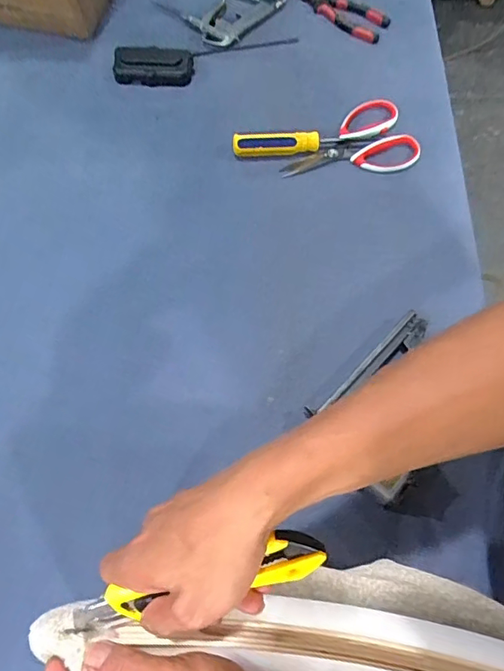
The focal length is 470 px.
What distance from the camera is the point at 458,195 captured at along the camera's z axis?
2.147 feet

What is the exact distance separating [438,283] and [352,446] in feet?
1.362

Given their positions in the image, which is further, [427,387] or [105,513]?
[105,513]

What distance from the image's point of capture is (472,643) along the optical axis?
30.3 centimetres

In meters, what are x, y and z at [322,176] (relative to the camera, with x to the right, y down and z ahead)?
(0.094, -0.211, 0.629)

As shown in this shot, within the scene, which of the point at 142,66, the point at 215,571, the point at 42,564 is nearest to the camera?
the point at 215,571

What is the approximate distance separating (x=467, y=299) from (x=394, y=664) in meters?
0.427

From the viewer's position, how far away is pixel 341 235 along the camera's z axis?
0.622 metres

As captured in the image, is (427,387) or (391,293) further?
(391,293)

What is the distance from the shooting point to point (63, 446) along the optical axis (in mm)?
534

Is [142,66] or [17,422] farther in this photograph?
[142,66]

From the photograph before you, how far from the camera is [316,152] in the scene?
0.638 meters

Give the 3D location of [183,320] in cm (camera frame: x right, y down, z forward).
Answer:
(-8.5, -1.9, 58.5)

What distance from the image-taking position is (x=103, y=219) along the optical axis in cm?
60.3

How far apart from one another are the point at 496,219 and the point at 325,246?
1.053m

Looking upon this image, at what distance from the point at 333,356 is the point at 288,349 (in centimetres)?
5.4

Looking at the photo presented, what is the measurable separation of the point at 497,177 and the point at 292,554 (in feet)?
4.946

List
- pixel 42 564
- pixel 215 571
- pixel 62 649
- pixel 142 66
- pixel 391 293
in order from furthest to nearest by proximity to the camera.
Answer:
1. pixel 142 66
2. pixel 391 293
3. pixel 42 564
4. pixel 62 649
5. pixel 215 571

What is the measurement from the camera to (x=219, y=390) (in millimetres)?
554

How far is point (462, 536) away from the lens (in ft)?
1.656

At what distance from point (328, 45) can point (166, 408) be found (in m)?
0.585

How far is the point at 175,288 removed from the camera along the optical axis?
1.966 ft

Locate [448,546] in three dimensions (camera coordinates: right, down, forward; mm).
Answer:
(210, 227, 507)
